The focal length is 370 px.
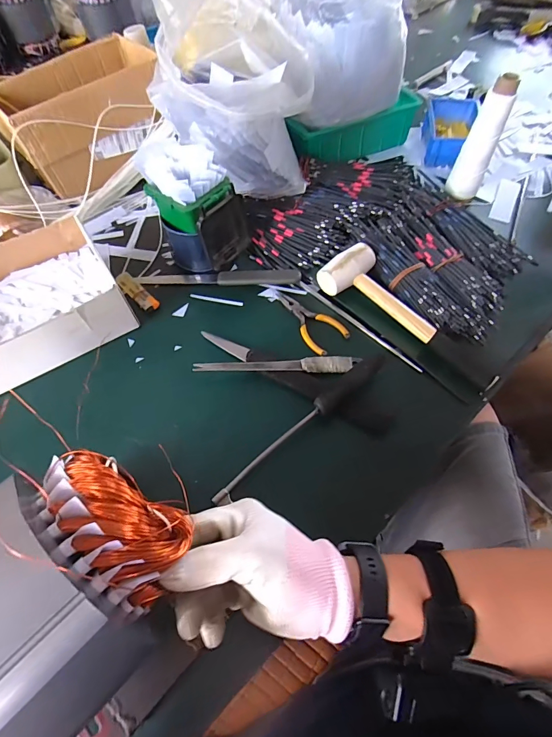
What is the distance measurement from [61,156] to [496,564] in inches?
31.45

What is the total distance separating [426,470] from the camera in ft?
1.469

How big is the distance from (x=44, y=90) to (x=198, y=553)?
83.0cm

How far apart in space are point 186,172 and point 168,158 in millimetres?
25

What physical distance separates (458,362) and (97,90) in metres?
0.699

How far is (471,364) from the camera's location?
463mm

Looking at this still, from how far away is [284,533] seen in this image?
267mm

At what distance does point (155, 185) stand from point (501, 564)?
0.539 m

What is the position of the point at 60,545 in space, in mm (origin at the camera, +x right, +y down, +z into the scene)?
(-126, 103, 215)

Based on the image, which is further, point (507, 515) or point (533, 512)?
point (533, 512)

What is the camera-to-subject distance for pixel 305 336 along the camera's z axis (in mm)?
502

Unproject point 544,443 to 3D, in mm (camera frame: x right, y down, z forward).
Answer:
(776, 218, 1066)

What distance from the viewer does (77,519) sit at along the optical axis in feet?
0.729

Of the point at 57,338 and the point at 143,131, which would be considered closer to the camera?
the point at 57,338

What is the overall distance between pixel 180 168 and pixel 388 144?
0.466 meters

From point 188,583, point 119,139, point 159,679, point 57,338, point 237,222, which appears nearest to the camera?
point 188,583

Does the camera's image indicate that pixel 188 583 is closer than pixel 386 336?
Yes

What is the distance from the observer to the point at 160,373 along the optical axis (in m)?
0.481

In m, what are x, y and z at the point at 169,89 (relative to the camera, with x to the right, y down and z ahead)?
(-0.148, -0.387, 0.513)

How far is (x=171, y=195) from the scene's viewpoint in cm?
46.7

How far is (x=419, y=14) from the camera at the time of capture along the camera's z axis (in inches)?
42.93

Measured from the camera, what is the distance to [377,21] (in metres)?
0.510

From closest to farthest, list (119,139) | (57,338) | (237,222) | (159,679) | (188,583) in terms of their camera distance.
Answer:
(188,583) → (159,679) → (57,338) → (237,222) → (119,139)
